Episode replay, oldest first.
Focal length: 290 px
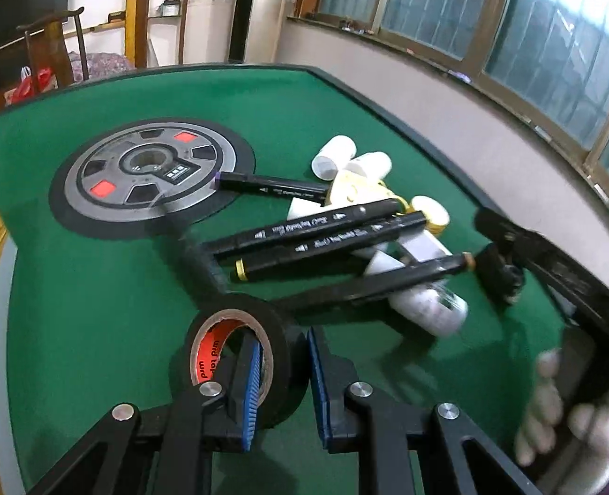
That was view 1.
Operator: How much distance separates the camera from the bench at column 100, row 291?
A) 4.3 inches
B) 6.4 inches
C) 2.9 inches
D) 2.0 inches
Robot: B
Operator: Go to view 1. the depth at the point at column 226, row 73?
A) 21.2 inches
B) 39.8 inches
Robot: A
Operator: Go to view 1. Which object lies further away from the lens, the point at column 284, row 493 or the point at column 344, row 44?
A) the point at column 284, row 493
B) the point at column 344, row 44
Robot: B
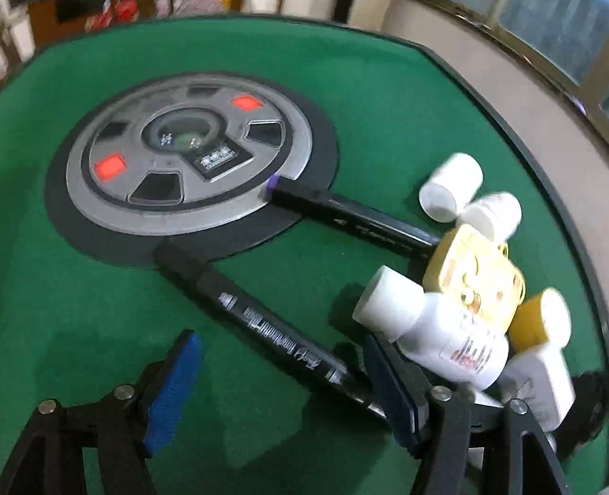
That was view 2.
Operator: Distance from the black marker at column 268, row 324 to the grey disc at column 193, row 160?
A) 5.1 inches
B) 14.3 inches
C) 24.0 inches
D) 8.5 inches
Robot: A
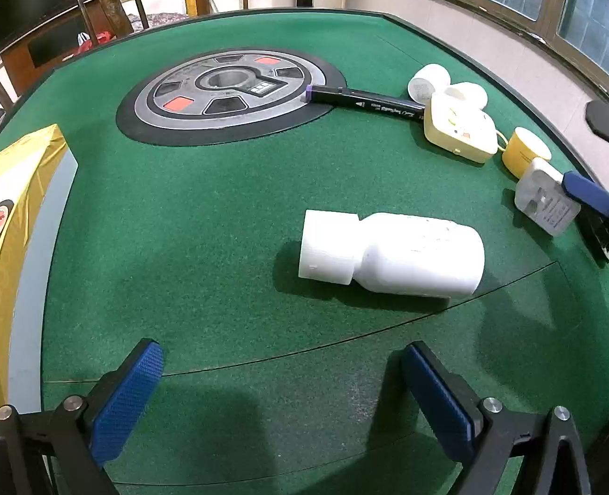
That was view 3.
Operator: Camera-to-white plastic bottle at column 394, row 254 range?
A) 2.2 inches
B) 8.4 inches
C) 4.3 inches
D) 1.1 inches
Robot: C
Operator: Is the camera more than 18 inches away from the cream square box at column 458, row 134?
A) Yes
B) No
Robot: B
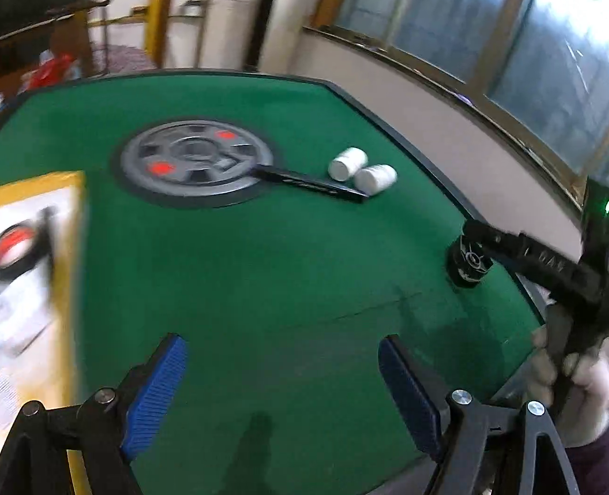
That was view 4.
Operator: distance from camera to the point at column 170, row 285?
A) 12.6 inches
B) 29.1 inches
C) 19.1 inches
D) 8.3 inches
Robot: D
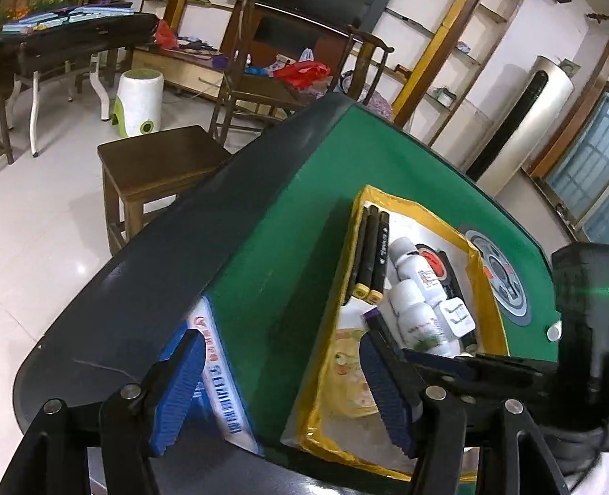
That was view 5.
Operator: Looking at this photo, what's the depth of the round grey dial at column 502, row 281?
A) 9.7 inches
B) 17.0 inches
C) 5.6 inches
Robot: B
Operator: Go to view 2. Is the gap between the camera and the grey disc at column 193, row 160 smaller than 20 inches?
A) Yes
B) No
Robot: A
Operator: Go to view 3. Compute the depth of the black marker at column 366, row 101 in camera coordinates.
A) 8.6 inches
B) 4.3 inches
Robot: A
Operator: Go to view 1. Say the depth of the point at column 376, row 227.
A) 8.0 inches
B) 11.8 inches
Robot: A
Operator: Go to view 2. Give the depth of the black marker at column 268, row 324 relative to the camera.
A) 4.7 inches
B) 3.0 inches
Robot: A
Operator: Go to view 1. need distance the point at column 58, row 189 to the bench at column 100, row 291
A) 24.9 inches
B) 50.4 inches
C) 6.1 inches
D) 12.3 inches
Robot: C
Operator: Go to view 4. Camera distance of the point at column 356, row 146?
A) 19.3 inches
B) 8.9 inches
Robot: A
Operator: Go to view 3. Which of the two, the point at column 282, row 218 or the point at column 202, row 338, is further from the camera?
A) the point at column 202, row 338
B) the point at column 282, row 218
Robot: B
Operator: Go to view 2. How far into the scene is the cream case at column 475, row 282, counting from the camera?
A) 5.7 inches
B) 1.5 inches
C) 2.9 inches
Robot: A
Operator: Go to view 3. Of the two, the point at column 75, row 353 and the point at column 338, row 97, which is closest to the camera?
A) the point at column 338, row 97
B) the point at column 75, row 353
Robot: B
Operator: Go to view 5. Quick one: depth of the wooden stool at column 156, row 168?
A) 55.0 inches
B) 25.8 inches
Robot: B
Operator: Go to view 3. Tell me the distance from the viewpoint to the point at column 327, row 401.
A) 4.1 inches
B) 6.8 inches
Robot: A
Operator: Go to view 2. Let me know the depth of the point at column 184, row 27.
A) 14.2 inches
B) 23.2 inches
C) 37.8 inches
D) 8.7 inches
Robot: A
